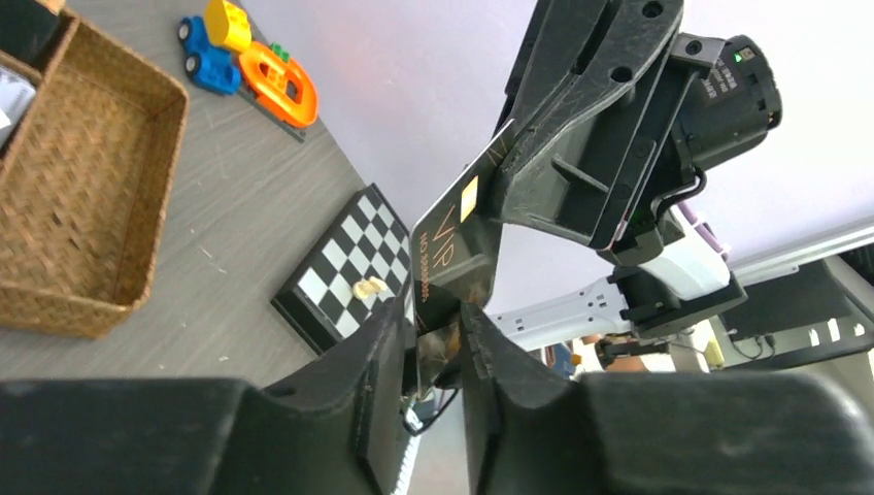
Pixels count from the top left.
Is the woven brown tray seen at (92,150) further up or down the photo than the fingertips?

up

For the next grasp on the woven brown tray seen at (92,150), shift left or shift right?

left

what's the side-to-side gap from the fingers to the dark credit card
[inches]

0.4 to the right

